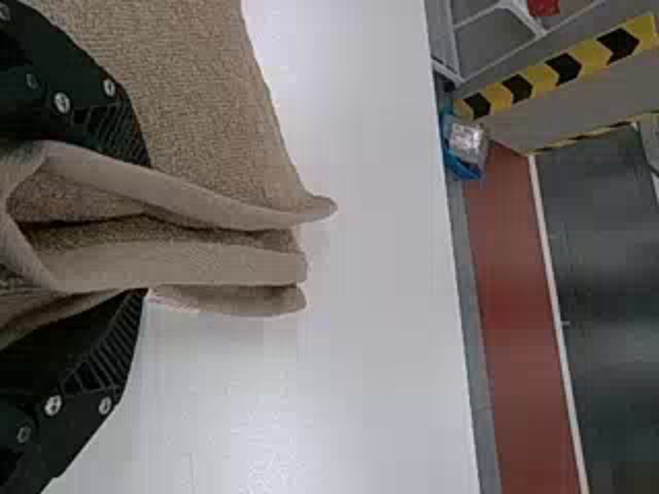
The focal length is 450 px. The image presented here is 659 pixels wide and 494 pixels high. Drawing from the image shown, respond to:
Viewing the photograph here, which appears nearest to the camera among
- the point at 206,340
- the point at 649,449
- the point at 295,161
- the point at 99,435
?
the point at 99,435

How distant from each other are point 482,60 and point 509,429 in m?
1.703

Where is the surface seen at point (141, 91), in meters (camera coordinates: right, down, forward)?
(-0.087, -0.072, 0.201)

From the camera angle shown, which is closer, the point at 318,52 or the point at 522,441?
the point at 318,52

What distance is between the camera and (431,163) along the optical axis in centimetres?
36.3

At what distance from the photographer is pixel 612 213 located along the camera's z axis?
13.153 feet

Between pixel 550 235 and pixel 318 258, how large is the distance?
9.844 feet

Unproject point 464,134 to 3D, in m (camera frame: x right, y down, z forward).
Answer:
(0.584, -0.488, 1.963)

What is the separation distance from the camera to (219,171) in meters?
0.224

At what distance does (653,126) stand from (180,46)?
6771 mm

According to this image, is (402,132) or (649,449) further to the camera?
(649,449)

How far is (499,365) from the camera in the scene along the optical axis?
2.157 meters

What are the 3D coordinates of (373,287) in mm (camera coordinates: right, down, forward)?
(28, 26, 288)

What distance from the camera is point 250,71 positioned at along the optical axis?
24.3cm

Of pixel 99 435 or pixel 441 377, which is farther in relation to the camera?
pixel 441 377

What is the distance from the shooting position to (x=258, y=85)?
0.806 feet

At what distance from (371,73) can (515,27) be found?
192.7 centimetres

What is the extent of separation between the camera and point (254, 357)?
0.218m

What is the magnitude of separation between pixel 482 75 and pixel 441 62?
0.641 ft

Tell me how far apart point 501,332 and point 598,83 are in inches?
46.70

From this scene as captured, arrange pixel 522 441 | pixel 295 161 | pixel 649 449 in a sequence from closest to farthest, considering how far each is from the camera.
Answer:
pixel 295 161, pixel 522 441, pixel 649 449

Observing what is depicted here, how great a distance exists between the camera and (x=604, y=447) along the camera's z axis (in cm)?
286.8

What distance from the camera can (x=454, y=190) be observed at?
6.998ft
